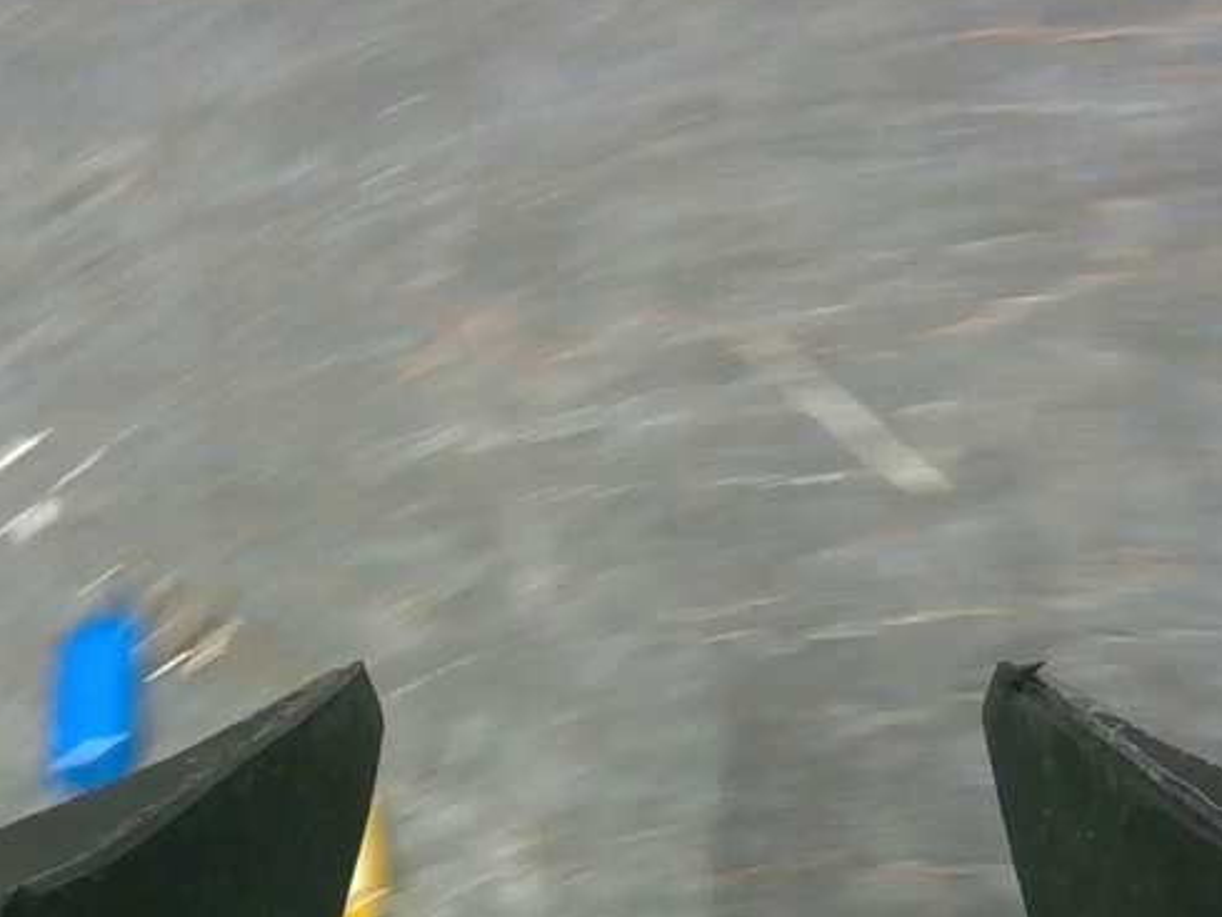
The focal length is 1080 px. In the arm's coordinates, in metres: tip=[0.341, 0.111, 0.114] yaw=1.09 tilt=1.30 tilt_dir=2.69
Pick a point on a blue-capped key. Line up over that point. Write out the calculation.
Blue-capped key: pixel (98, 683)
Going straight down, the gripper lands at: (735, 825)
Gap right in the picture: about -0.159 m
Gap up in the picture: about 0.036 m
Picture right, in the arm's axes = (cos(yaw), sin(yaw)) = (cos(1.09), sin(1.09)) = (0.462, 0.887)
Picture up, in the arm's axes = (-sin(yaw), cos(yaw)) = (-0.887, 0.462)
Move = gap right * picture right + gap up * picture up = -0.159 * (0.462, 0.887) + 0.036 * (-0.887, 0.462) = (-0.105, -0.124) m
New position = tip + move = (0.341, 0.111) + (-0.105, -0.124) = (0.236, -0.013) m
Distance to move = sqrt((-0.105)^2 + (-0.124)^2) = 0.162 m
Already lined up (within 0.02 m)? 0.162 >= 0.02, so no
